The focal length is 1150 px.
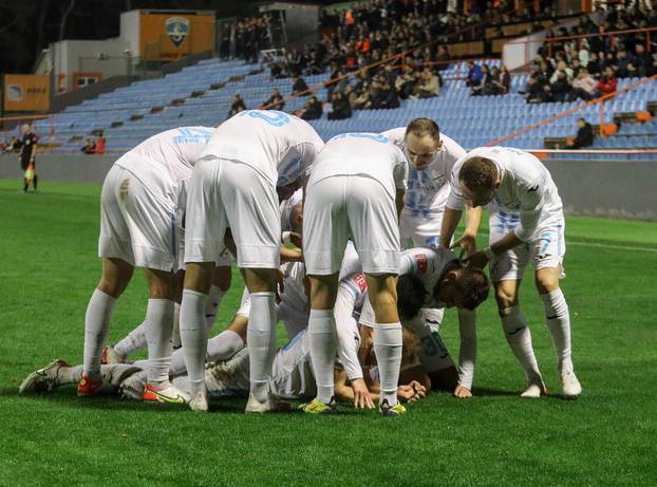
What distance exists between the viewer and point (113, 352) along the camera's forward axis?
23.4 feet

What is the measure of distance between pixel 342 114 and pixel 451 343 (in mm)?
23403

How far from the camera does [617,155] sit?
21.8 meters

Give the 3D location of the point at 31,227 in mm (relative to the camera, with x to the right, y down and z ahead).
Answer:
(-4917, -262, 18984)

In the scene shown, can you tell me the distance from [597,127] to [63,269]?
13.3 metres

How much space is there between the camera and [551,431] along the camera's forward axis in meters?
5.51

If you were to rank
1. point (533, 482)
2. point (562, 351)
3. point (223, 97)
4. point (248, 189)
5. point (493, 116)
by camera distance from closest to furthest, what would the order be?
point (533, 482)
point (248, 189)
point (562, 351)
point (493, 116)
point (223, 97)

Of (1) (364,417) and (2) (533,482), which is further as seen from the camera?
(1) (364,417)

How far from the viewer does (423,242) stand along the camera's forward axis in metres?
8.38

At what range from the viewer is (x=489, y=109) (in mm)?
27594

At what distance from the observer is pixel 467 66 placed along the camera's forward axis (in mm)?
30750

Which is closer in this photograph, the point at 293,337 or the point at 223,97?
the point at 293,337

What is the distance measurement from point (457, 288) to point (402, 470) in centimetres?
166

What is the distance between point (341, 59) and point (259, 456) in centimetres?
3233

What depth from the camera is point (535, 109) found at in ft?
84.9

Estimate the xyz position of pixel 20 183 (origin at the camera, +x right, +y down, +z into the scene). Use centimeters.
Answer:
(-1000, -196, 3728)

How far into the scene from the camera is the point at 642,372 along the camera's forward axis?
7.47 m

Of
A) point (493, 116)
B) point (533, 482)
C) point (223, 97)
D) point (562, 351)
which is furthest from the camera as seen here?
point (223, 97)

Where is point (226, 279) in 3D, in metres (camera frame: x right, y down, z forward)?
(-0.65, 0.23, 7.29)

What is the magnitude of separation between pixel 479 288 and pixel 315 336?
0.98 metres

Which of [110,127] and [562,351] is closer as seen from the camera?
[562,351]

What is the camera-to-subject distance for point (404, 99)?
101 feet

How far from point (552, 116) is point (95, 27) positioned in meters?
39.2
